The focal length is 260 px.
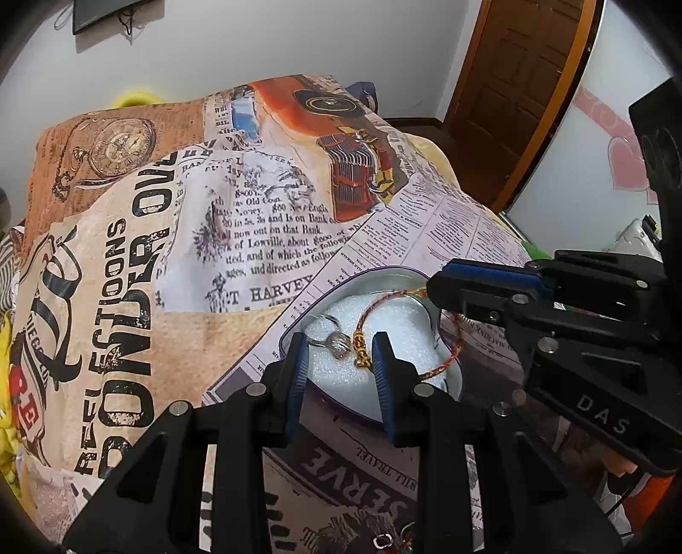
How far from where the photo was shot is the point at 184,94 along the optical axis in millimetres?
807

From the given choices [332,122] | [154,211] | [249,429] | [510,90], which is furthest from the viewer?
[510,90]

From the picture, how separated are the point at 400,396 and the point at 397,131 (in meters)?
0.441

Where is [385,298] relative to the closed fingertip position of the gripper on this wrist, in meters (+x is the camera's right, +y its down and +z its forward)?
(0.027, -0.020, 0.030)

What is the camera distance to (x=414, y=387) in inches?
3.02

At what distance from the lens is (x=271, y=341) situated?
0.164m

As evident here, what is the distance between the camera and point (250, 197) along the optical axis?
21.1 cm

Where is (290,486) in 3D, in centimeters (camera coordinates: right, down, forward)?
(-2.7, 11.3, 10.5)

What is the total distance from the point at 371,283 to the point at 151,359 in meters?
0.147

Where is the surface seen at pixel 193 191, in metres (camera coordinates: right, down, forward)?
(-0.123, -0.069, 0.184)

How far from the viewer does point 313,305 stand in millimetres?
149

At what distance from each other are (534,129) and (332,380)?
1.841 m

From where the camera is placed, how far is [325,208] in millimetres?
231

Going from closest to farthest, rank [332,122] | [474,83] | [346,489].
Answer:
[346,489] < [332,122] < [474,83]

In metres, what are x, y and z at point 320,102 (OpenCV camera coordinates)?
(-0.046, -0.367, 0.469)

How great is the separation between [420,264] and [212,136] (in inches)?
15.25

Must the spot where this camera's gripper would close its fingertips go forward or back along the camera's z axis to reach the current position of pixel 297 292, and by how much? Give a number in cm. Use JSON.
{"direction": "forward", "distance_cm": 5.5}

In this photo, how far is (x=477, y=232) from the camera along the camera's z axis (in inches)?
9.40

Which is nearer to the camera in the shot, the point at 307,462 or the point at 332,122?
the point at 307,462

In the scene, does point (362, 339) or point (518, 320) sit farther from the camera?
point (362, 339)

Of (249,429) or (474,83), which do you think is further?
(474,83)

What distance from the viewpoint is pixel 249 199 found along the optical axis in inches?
8.24

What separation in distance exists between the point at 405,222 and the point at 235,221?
14.8cm

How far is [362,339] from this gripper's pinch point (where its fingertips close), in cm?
1.8

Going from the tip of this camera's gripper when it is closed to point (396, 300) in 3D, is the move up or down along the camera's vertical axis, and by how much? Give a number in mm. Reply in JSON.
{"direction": "up", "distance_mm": 19}

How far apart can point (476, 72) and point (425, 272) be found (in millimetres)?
1975

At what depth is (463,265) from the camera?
11.5cm
